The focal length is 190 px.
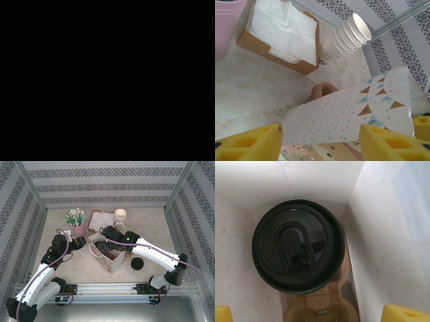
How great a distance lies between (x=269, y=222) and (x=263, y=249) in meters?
0.025

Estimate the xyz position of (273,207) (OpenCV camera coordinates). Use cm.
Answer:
(-4.6, -3.2, 17.6)

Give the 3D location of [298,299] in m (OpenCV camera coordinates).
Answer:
(-0.034, 0.084, 0.275)

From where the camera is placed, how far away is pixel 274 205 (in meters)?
0.183

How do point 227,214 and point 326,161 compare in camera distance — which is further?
point 227,214

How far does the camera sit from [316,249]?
6.43 inches

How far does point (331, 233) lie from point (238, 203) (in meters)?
0.088

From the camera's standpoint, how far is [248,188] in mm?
146

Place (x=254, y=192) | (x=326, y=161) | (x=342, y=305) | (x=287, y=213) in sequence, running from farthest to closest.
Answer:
1. (x=342, y=305)
2. (x=287, y=213)
3. (x=254, y=192)
4. (x=326, y=161)

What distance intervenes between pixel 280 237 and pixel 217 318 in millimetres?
98

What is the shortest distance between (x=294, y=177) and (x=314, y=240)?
54mm

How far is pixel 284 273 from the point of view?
0.161m

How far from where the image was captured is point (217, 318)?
0.253 feet

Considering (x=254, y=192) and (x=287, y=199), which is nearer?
(x=254, y=192)

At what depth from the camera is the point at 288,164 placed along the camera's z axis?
12.2 centimetres

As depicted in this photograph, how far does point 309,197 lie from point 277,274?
2.97 inches

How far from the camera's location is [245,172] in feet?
0.406

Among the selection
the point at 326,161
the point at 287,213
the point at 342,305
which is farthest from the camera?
the point at 342,305

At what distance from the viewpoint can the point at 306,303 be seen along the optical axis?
27.4 centimetres

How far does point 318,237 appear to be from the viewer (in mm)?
165

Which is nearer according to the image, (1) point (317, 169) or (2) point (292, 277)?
(1) point (317, 169)

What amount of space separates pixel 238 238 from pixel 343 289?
0.574ft

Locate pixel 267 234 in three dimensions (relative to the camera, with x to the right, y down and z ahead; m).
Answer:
(-0.050, -0.006, 0.170)
